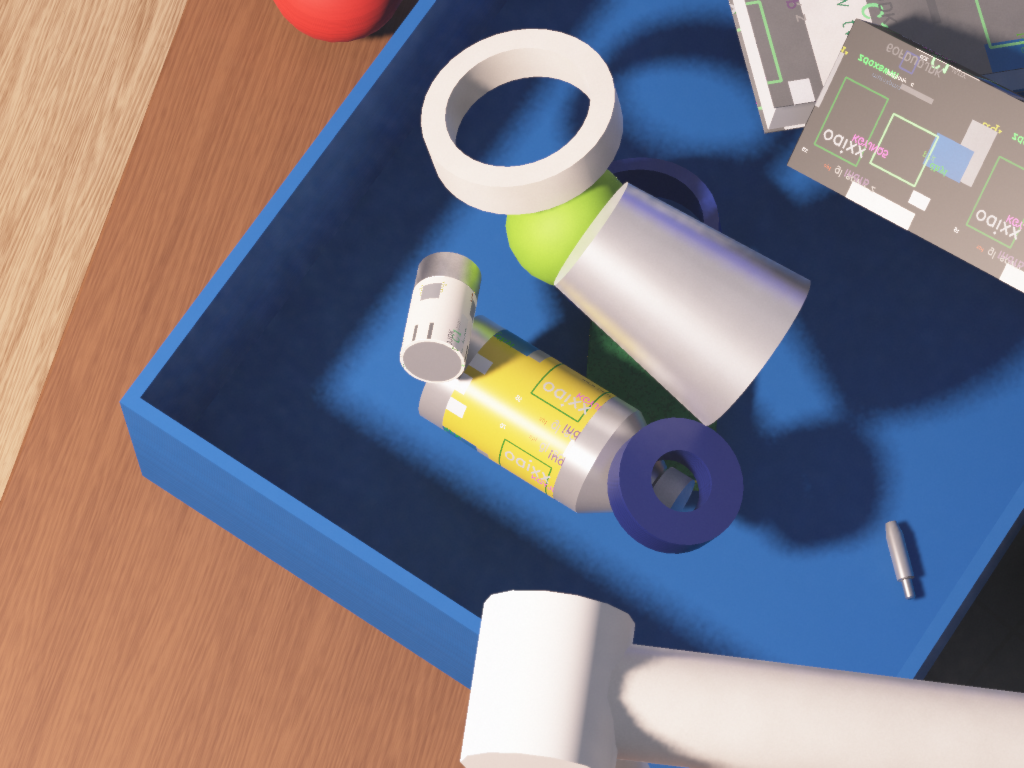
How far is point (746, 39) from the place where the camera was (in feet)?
5.921

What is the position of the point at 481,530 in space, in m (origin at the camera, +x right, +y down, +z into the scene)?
(-0.016, 0.077, 1.812)

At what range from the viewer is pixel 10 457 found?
2.559m

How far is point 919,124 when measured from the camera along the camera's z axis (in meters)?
1.738

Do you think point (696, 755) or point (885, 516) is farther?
point (885, 516)

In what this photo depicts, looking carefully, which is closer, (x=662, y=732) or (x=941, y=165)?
(x=662, y=732)

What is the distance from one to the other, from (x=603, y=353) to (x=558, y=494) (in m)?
0.100

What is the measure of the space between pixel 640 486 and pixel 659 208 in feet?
0.453

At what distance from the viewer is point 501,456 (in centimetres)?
176.2

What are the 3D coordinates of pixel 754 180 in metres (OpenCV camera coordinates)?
(0.132, -0.110, 1.879)

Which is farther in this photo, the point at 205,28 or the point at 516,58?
the point at 205,28

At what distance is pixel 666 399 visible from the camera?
71.31 inches

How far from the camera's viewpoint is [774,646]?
1792mm

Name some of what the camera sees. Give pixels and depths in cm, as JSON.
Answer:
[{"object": "plug", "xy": [900, 558], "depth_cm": 179.9}]

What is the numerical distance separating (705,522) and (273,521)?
0.708 feet

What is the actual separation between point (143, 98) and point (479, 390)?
966mm

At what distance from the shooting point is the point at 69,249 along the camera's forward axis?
2614 mm

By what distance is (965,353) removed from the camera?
72.69 inches
